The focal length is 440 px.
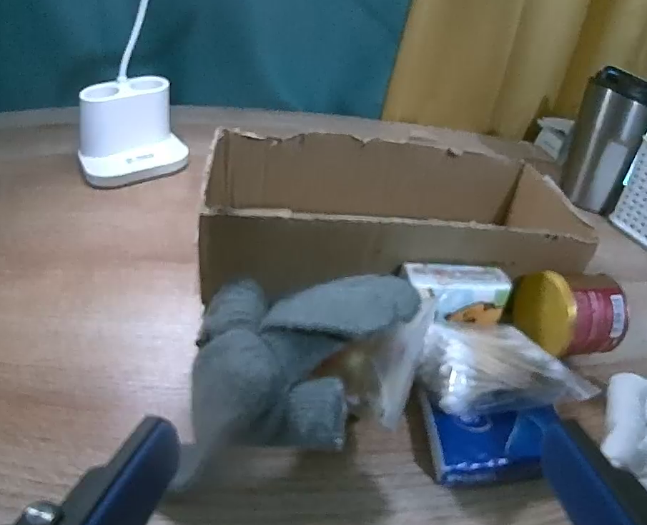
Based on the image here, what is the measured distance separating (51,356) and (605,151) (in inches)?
21.19

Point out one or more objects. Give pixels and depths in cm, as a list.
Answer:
- grey glove (282, 360): 17.5 cm
- open cardboard box (382, 224): 22.4 cm
- small carton (460, 288): 23.0 cm
- blue packet (475, 446): 17.9 cm
- steel tumbler (607, 146): 40.4 cm
- white sock (639, 424): 17.8 cm

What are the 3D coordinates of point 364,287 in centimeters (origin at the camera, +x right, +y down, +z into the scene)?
(1.8, 1.1, 18.8)

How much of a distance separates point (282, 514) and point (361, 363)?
0.075m

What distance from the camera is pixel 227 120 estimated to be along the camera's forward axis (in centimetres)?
51.8

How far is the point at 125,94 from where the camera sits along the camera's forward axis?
35.6cm

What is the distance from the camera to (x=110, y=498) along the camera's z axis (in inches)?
2.90

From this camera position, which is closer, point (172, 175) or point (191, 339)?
point (191, 339)

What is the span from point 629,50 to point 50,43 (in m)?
0.837

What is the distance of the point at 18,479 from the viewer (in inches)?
5.86

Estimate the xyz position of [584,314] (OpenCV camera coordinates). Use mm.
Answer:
(150, 28, 220)

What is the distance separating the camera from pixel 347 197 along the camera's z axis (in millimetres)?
345

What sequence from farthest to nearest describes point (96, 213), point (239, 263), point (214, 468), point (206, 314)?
point (96, 213) > point (239, 263) > point (206, 314) > point (214, 468)

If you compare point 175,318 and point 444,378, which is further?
point 175,318

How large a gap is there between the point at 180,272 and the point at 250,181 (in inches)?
3.57

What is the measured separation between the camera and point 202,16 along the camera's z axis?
465 millimetres

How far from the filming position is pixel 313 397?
168mm

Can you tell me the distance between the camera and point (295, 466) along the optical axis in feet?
0.597
